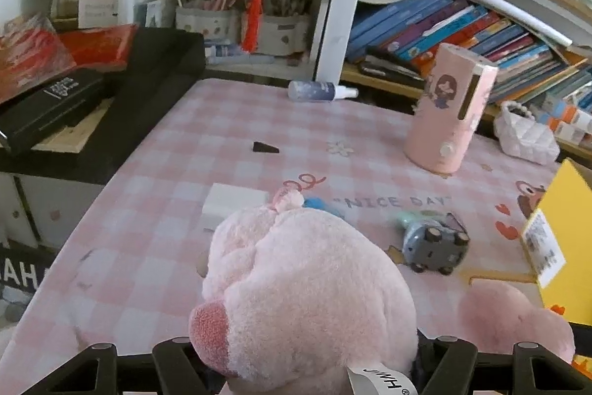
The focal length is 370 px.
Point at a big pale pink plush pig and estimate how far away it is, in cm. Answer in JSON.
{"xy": [306, 307], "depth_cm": 9.8}
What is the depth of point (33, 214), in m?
0.87
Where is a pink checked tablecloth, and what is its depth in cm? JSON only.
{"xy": [178, 188], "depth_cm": 34.9}
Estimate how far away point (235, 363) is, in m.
0.09
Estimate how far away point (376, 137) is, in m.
0.52
